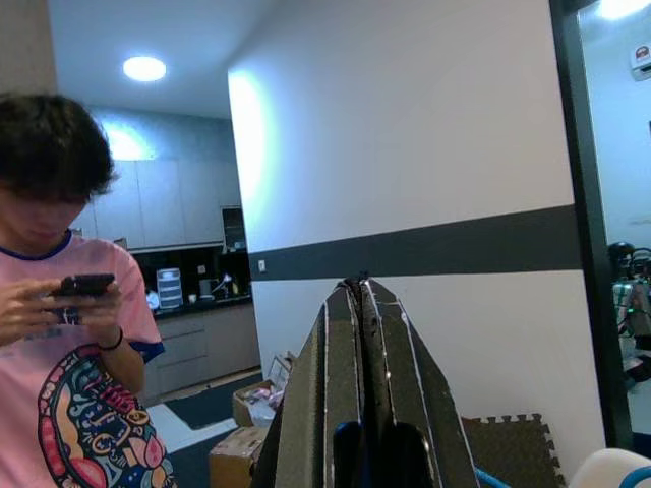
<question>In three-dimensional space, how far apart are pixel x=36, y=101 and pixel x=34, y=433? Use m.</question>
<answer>It's about 0.535 meters.</answer>
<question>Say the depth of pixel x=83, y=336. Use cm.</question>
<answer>Its depth is about 75.8 centimeters.</answer>
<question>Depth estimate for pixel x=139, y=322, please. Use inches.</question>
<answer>Roughly 33.8 inches.</answer>
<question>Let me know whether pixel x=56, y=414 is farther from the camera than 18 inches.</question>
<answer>Yep.</answer>
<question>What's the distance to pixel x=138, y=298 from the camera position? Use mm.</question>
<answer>Approximately 867 millimeters.</answer>
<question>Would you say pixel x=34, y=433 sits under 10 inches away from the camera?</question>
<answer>Nope.</answer>
